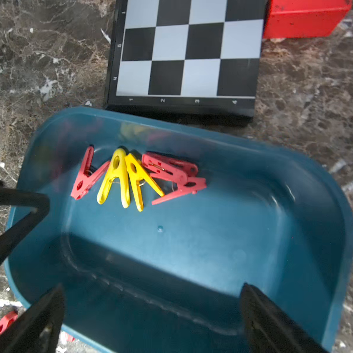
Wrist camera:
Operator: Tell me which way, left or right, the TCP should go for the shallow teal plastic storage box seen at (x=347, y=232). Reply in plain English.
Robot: From the hand's current position, the shallow teal plastic storage box seen at (x=347, y=232) is to the right.
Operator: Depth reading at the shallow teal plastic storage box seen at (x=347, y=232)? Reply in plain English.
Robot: The camera is separated from the shallow teal plastic storage box seen at (x=347, y=232) by 11.7 centimetres.
